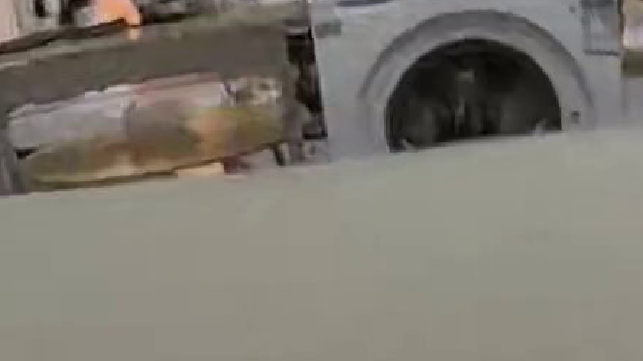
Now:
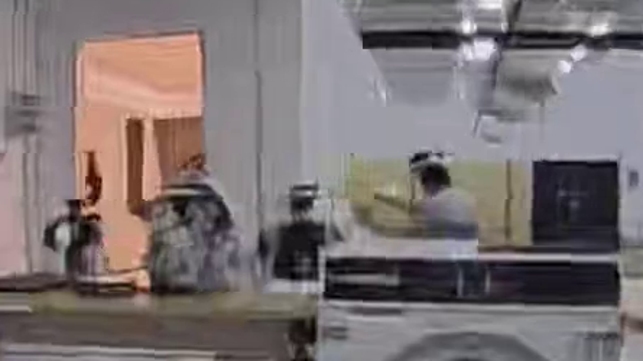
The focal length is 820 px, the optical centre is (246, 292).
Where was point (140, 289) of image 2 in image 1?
[131, 24]
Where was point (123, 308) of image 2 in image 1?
[116, 43]
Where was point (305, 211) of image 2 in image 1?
out of view
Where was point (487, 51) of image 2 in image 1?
out of view
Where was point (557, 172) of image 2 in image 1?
out of view
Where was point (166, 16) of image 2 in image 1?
out of view
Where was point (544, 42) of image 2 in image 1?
out of view
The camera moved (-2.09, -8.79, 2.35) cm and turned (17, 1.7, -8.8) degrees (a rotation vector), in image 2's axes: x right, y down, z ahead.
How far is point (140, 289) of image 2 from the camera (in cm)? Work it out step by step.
Same point in image 1: (131, 24)
Lens distortion: too large to triangulate
Depth ≈ 191.4 cm
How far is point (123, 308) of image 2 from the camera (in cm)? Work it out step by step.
Same point in image 1: (116, 43)
Lens distortion: too large to triangulate
Depth ≈ 175.3 cm
